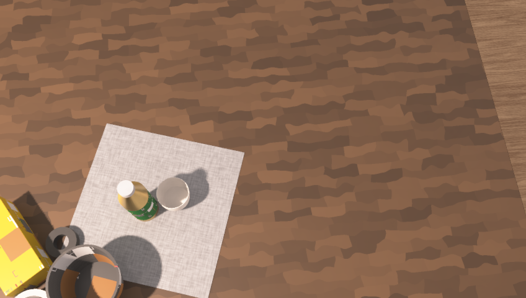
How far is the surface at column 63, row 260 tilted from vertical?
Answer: 11°.
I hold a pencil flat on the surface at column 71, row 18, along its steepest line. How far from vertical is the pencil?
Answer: 90°.
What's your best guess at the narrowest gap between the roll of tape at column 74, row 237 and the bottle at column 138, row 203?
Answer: 0.12 m.
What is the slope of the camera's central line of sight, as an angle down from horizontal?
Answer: 70°.
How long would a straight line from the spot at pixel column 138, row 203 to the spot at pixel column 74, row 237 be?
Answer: 0.19 m.
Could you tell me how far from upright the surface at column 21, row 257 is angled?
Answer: 90°.
